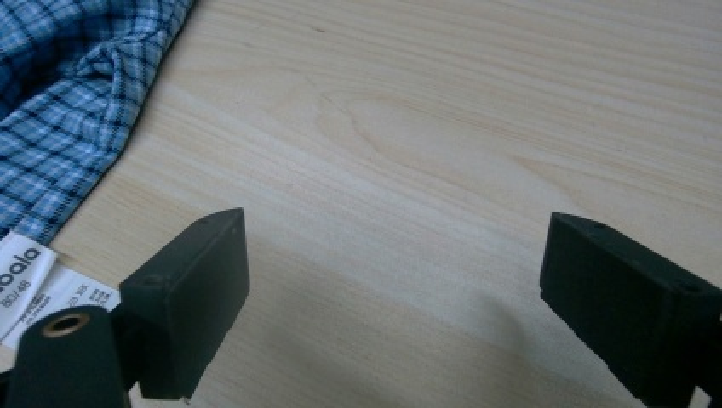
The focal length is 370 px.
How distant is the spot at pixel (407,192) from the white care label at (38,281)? Roughly 12.1 centimeters in a straight line.
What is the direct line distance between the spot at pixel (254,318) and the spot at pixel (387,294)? I'd say 4.1 centimeters.
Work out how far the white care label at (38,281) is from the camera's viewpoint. About 11.2 centimeters from the camera.
